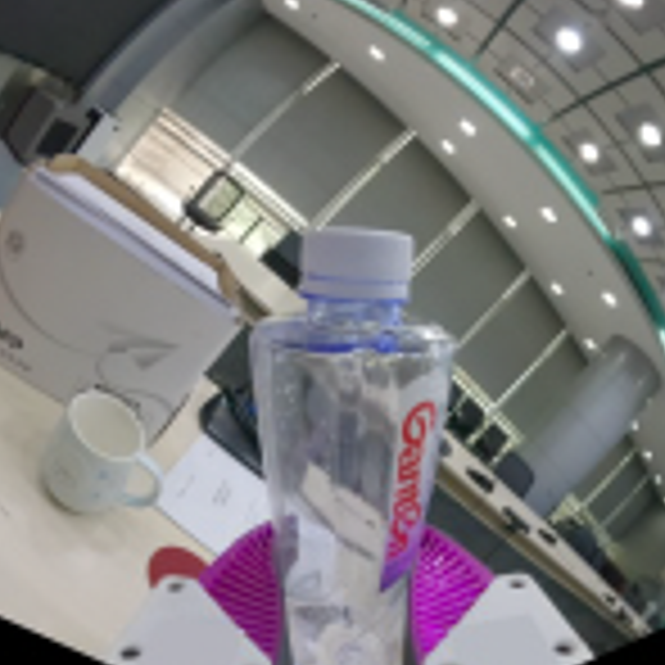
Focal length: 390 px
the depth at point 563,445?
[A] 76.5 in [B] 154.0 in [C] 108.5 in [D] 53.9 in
[B]
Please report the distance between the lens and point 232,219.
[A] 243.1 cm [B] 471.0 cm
[B]
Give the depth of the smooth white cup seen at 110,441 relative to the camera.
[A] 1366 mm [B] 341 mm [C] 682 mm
[B]
